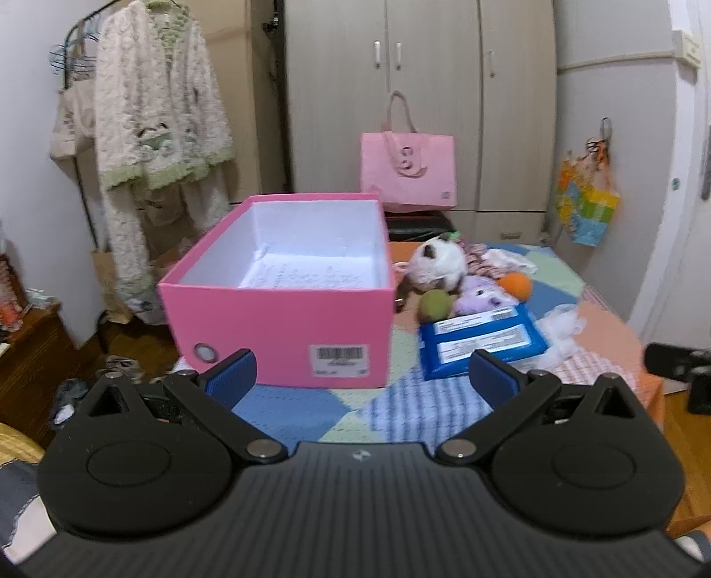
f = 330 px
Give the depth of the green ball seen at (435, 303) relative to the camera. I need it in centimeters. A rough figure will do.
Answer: 36
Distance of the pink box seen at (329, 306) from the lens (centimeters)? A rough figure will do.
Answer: 24
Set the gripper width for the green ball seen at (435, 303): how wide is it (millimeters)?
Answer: 38
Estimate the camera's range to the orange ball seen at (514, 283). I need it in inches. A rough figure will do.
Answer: 16
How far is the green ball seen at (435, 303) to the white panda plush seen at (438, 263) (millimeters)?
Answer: 69
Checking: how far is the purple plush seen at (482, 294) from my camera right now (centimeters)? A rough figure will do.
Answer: 37
